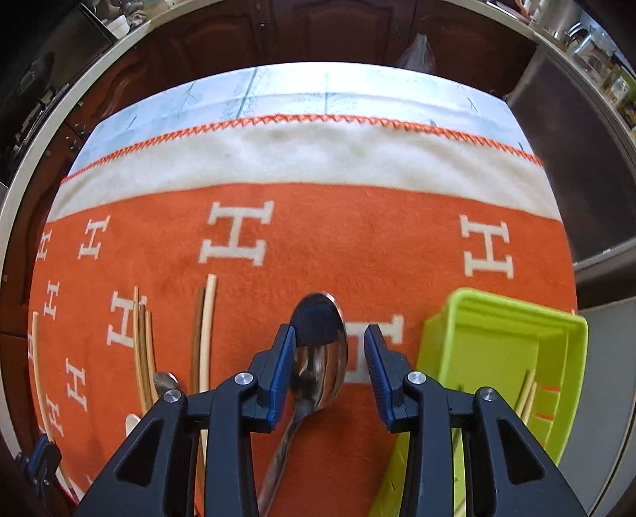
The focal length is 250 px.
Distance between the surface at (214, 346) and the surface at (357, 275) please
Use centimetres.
9.8 centimetres
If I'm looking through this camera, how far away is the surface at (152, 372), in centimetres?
12.5 centimetres
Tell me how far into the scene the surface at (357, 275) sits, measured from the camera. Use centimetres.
14.3 centimetres
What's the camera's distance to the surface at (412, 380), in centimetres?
7.6 centimetres
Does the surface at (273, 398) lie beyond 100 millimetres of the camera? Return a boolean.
False
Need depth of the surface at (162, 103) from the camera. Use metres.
0.207 metres
